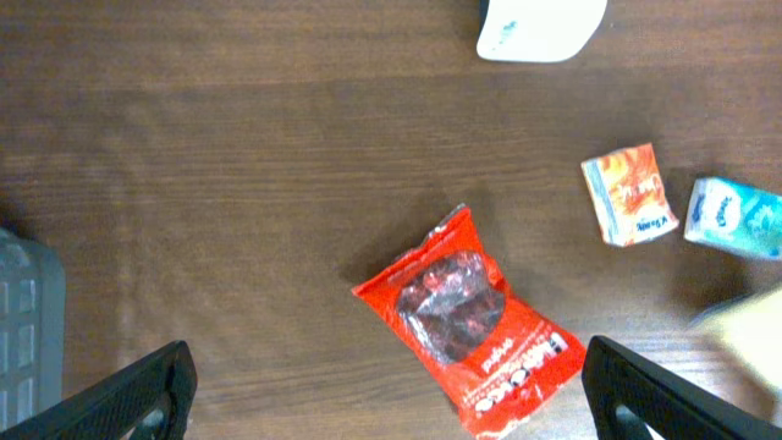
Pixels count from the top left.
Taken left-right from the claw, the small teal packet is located 11.2 inches to the right.
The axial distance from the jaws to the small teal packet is 8.9 inches.
